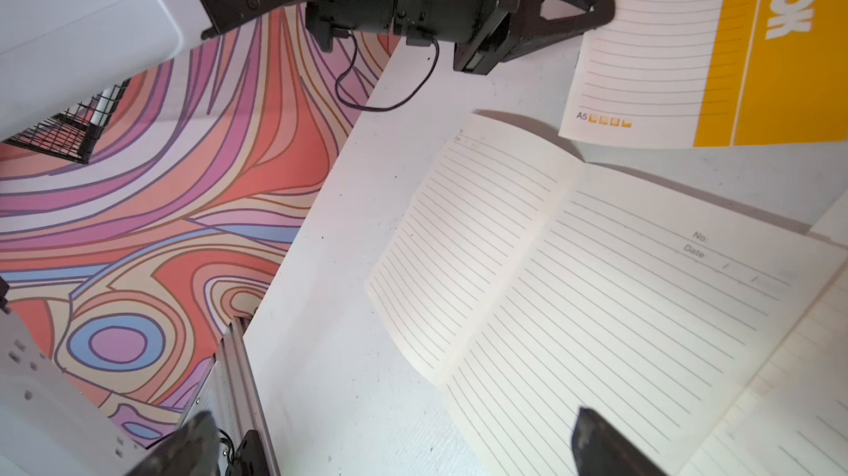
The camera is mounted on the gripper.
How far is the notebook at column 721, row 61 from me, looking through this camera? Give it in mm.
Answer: 230
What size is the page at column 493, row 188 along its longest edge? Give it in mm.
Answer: 217
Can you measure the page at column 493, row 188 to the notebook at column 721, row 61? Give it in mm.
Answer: 169
